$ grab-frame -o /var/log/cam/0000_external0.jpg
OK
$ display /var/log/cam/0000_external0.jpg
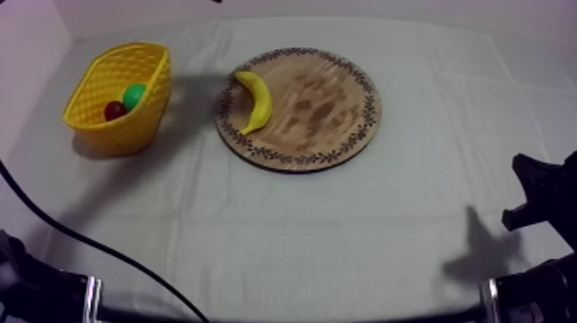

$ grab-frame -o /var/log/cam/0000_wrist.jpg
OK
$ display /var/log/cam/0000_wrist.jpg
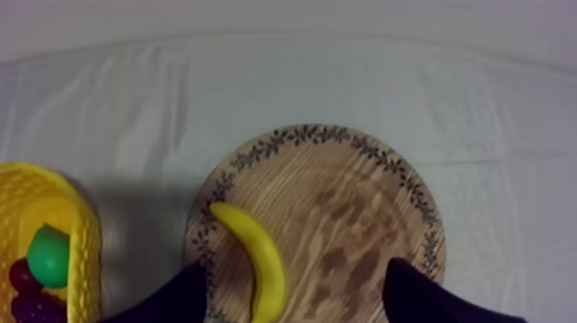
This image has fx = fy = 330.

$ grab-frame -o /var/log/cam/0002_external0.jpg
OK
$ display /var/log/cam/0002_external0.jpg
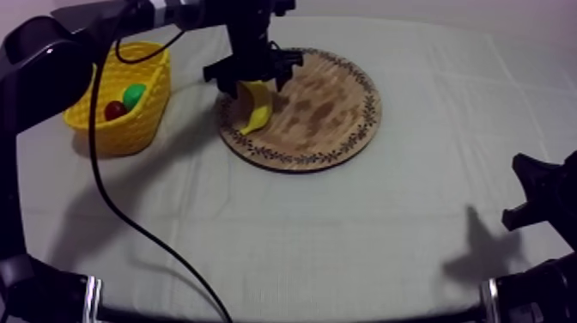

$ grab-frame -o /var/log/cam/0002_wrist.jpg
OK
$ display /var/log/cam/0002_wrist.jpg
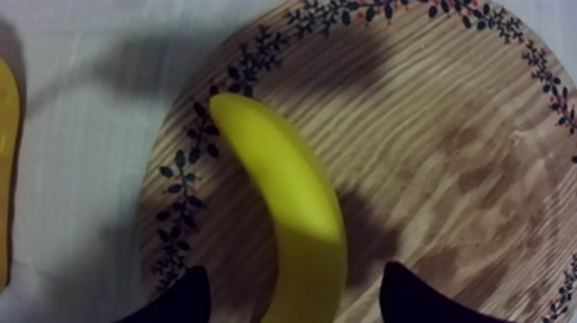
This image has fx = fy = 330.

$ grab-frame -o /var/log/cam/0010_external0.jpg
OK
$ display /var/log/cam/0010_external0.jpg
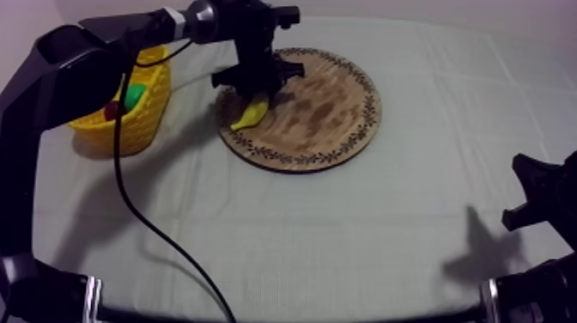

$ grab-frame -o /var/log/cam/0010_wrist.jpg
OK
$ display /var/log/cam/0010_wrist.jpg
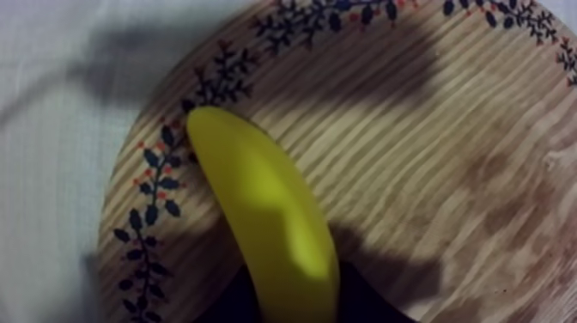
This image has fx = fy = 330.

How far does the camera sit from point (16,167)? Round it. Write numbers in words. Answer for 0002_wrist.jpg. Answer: Seven inches.
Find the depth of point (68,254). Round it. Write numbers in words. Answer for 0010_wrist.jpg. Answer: Six inches.
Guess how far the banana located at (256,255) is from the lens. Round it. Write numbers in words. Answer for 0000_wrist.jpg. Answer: Fifteen inches.
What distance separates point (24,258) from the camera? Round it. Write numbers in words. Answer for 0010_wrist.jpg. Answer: Six inches.
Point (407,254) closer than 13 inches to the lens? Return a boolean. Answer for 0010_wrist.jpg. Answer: True
